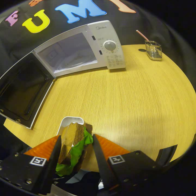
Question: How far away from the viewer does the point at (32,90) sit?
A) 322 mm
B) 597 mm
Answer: A)

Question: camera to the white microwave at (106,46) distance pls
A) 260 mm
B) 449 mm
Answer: A)

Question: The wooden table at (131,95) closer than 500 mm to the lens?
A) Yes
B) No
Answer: A)

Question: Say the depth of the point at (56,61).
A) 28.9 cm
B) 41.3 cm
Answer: B)

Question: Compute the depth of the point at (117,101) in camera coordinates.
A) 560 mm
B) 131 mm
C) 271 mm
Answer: C)

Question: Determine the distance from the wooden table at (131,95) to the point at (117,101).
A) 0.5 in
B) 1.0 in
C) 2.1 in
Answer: C)

